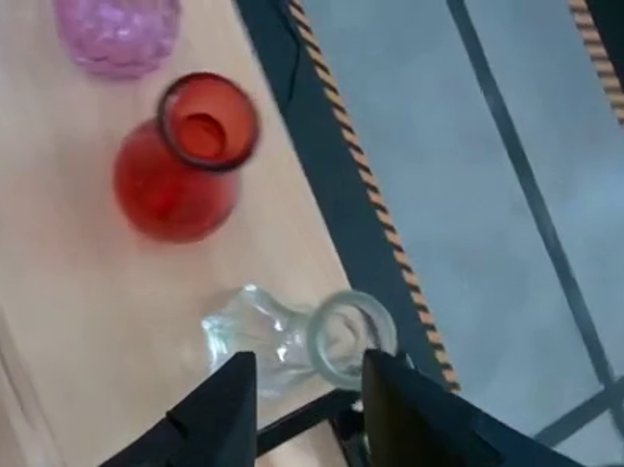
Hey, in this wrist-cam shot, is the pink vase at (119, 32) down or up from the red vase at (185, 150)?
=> Up
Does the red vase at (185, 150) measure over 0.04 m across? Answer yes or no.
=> Yes
